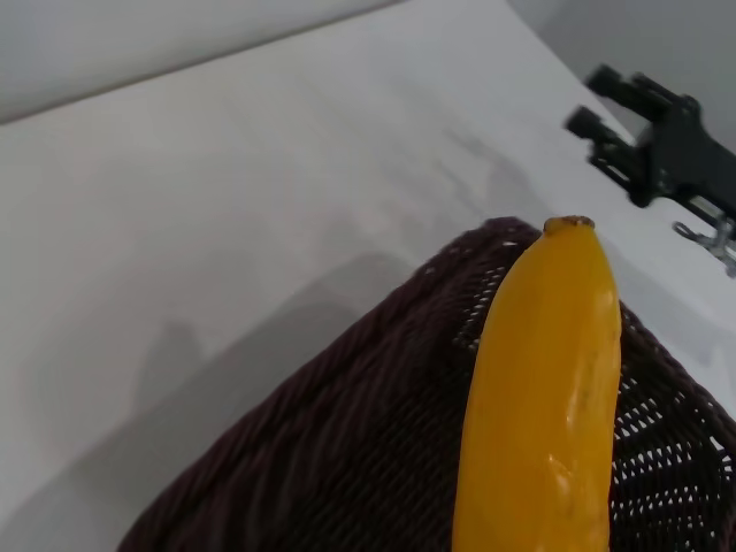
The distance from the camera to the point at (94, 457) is thirty-six centimetres.
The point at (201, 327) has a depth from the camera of forty-two centimetres.
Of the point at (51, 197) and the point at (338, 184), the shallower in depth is the point at (51, 197).
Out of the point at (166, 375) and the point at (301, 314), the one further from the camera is the point at (301, 314).
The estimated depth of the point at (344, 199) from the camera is fifty-four centimetres.
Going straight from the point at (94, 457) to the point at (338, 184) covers twenty-eight centimetres.
